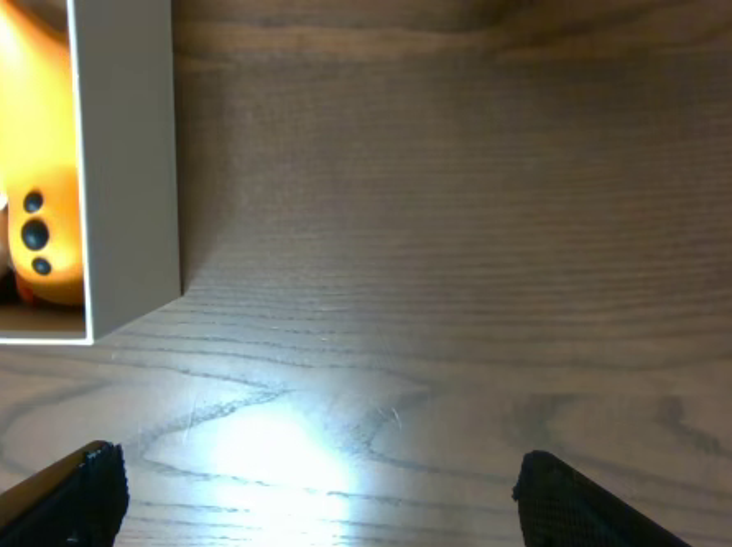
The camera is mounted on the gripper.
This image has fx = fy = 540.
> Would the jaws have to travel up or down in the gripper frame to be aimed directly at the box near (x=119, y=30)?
To aim directly at the box near (x=119, y=30), the end effector must shift, in its own frame, up.
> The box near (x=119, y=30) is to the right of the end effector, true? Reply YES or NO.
NO
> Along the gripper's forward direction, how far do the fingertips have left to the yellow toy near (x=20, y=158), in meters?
Roughly 0.17 m.
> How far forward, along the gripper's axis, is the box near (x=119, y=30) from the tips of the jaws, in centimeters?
18 cm from the fingertips.
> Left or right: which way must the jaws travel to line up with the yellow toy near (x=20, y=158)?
Pretty sure it's left.
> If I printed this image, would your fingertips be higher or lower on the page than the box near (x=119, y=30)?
The fingertips are lower in the image.
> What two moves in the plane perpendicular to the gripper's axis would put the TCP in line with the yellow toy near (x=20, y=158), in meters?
Move 0.14 m to the left and 0.03 m up.
